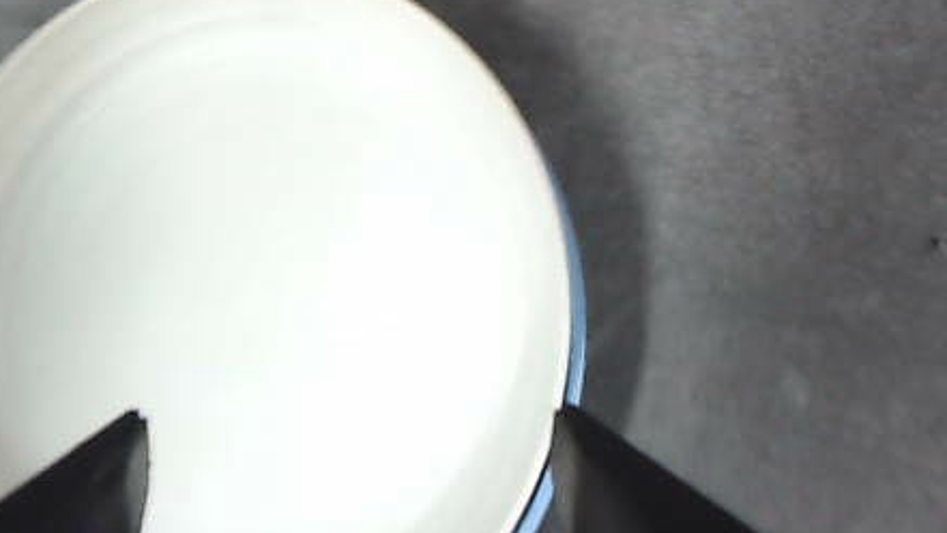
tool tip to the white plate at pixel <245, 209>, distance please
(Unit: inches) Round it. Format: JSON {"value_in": 7}
